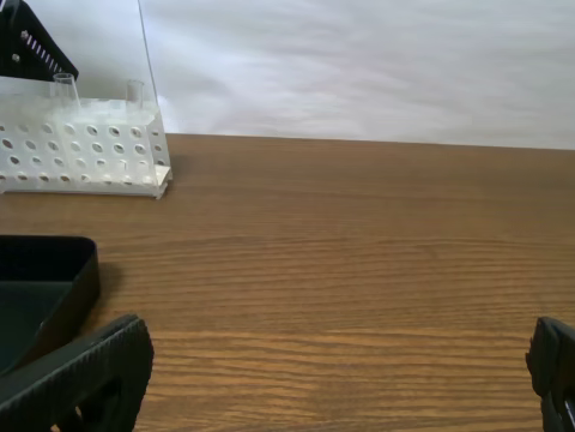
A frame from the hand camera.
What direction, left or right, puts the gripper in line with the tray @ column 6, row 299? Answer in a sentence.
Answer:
The tray @ column 6, row 299 is positioned to the gripper's left.
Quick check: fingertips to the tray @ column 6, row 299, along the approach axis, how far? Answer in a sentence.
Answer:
The forward distance from the fingertips along the gripper's axis to the tray @ column 6, row 299 is 13.4 cm.
